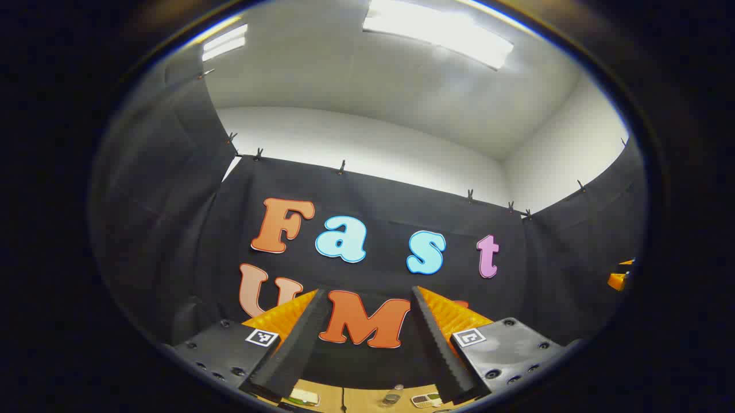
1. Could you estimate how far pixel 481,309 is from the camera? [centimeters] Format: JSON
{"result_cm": 46.0}
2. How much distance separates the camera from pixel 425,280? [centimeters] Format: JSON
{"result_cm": 56.2}
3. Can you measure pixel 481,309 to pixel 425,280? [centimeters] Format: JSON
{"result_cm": 26.7}
